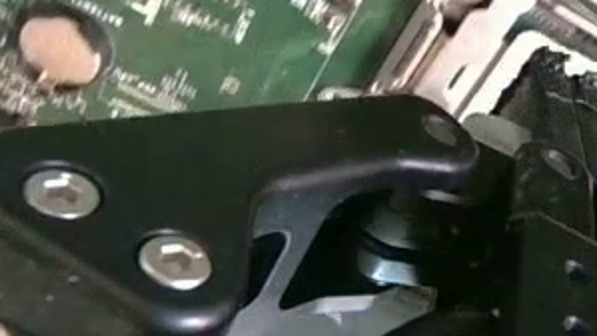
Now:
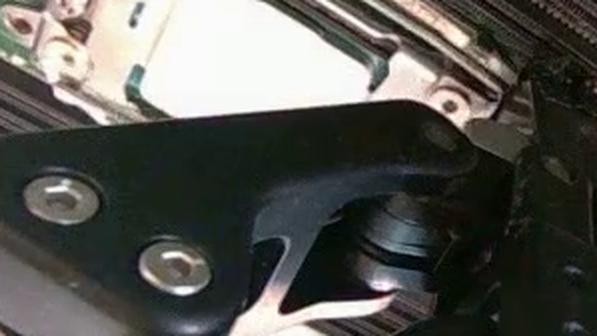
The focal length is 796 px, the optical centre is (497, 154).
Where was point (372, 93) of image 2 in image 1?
out of view
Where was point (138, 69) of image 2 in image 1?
hidden
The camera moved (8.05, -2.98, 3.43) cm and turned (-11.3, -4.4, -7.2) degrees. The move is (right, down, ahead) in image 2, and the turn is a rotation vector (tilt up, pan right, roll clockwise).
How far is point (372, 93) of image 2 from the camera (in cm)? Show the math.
In image 1: out of view, so can't triangulate
Depth by eye ≈ 15.8 cm
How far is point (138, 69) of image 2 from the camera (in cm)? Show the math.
In image 1: hidden, so can't triangulate
Depth by eye ≈ 16.6 cm
